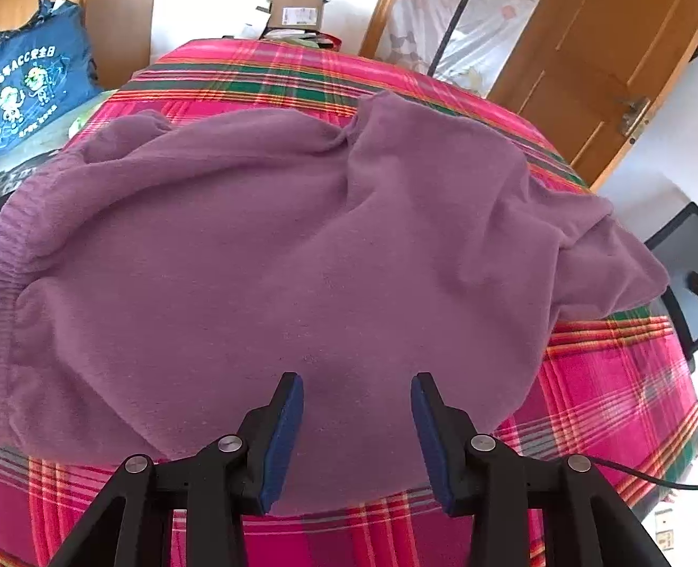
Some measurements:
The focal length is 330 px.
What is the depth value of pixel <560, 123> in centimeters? Maybe 102.2 centimetres.
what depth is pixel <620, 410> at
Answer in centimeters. 18.5 centimetres, roughly.
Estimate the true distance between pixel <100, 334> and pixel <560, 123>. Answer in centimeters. roughly 149.9 centimetres
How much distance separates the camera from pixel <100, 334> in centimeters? The depth is 11.0 centimetres.
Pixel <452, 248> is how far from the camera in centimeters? That's 17.3 centimetres.
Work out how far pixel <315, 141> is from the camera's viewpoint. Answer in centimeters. 18.9 centimetres from the camera.
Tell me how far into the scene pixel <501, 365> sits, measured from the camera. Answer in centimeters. About 16.1 centimetres.
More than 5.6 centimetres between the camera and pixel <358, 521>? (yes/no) Yes.
